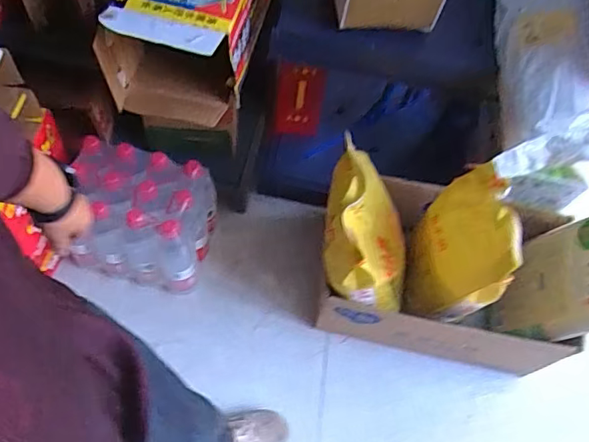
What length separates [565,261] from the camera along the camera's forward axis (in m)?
1.251

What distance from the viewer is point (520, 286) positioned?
4.330 ft

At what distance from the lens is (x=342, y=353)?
136.3cm

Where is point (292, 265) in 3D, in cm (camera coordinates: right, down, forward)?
(-0.6, 12.2, 146.5)

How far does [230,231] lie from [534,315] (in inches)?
31.36

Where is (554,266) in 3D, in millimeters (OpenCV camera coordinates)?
(596, 106, 1270)

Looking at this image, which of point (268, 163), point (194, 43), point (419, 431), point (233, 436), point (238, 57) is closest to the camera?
point (194, 43)

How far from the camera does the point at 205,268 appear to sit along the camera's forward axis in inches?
55.63

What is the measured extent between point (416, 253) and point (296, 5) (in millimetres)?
621

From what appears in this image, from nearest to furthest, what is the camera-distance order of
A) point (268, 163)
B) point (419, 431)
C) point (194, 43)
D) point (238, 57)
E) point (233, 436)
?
1. point (194, 43)
2. point (238, 57)
3. point (233, 436)
4. point (419, 431)
5. point (268, 163)

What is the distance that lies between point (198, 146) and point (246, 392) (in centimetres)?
64.1

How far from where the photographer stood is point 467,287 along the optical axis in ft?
3.557

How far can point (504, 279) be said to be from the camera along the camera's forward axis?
99.4cm

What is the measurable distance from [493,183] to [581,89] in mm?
215

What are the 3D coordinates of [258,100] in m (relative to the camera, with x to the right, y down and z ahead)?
(-0.105, -0.341, 1.506)

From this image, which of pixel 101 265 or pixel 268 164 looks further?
pixel 268 164

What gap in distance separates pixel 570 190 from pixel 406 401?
646 millimetres

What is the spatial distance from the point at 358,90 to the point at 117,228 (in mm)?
849

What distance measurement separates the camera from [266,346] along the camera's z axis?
137.4 cm

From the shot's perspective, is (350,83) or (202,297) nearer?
(202,297)

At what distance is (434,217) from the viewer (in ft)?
3.842

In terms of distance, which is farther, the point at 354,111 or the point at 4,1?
the point at 354,111

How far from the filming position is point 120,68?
103.4cm
